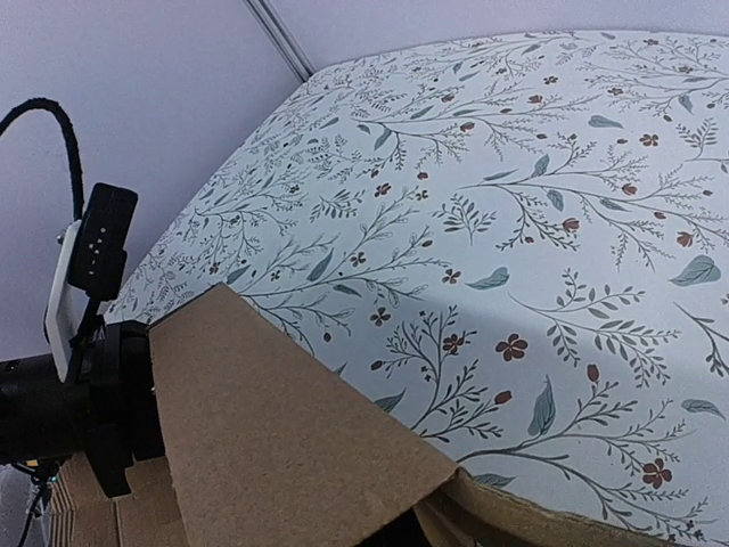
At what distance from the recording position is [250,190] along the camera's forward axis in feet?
1.617

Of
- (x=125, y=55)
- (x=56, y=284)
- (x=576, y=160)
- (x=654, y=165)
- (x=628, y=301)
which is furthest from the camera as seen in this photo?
(x=125, y=55)

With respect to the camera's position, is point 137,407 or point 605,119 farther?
point 605,119

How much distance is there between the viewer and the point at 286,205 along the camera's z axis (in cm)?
41.9

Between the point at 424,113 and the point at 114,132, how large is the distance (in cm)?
48.9

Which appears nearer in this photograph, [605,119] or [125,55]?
[605,119]

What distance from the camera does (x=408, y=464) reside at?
6.6 cm

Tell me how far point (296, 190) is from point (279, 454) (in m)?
0.377

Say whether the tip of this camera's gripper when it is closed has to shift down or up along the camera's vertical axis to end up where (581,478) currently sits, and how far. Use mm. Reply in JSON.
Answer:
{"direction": "down", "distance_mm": 43}

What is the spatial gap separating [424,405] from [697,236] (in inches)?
7.76

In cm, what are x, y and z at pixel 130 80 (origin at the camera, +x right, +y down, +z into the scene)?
(-39.0, -31.6, 50.9)

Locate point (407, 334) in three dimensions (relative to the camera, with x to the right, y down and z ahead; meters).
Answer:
(0.026, 0.040, 0.243)

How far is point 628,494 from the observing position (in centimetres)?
12.7

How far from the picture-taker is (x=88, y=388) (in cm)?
13.4

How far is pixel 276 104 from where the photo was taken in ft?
2.380

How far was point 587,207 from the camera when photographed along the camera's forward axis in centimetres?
23.1

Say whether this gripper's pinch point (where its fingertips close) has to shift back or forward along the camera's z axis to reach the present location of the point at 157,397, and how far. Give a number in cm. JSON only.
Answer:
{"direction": "forward", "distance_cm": 2.5}

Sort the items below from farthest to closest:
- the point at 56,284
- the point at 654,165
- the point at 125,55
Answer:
the point at 125,55 → the point at 654,165 → the point at 56,284

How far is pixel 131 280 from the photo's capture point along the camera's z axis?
53.2 centimetres

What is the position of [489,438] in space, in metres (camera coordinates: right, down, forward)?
(0.063, 0.085, 0.179)

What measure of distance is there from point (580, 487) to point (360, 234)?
9.79 inches

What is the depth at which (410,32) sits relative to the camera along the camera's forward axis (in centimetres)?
53.8

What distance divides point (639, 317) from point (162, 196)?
67.6cm

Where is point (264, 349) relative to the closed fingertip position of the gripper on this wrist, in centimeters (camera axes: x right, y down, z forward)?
(-3.6, -2.6, 3.5)

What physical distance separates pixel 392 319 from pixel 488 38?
0.441 m

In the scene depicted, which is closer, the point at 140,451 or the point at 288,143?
the point at 140,451

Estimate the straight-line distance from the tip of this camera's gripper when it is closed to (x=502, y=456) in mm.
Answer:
108
